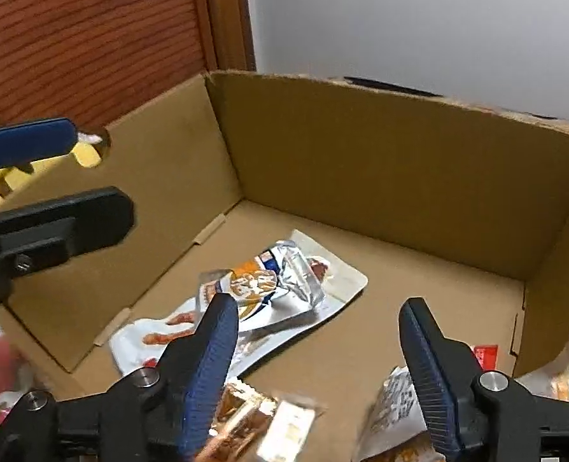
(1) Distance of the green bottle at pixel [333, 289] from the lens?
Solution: The camera can't see the green bottle from here.
(2) Give the pixel coordinates of an orange-and-white packet.
Solution: [396, 456]
